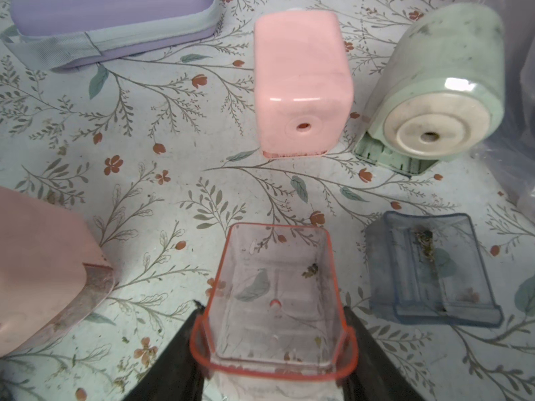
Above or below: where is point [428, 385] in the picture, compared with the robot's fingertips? below
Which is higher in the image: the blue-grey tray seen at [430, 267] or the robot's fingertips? the blue-grey tray seen at [430, 267]
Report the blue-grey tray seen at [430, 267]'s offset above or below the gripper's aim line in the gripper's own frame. down by 26 mm
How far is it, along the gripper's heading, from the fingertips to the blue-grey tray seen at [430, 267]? approximately 61 mm
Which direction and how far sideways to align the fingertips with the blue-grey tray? right by 112 mm
